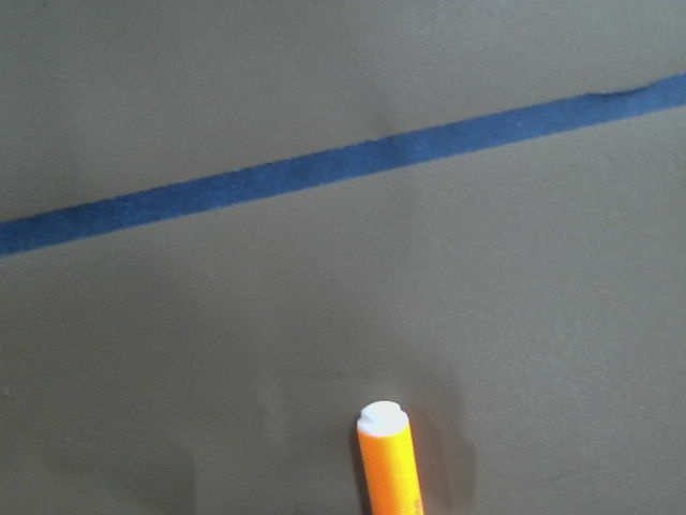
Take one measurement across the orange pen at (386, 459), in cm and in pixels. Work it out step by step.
Real size ~ 1.6 cm
Edge pixels: (363, 464), (414, 455)
Apparent size = sqrt((414 - 363)**2 + (464 - 455)**2) = 52 px
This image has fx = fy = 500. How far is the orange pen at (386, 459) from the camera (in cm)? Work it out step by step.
Distance = focal length * real size / apparent size = 500 * 1.6 / 52 = 15.4 cm
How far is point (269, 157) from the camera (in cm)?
15.4
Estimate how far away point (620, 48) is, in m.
0.157
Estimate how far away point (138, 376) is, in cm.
15.6
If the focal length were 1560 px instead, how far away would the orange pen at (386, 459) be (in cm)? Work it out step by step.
Distance = focal length * real size / apparent size = 1560 * 1.6 / 52 = 48.0 cm
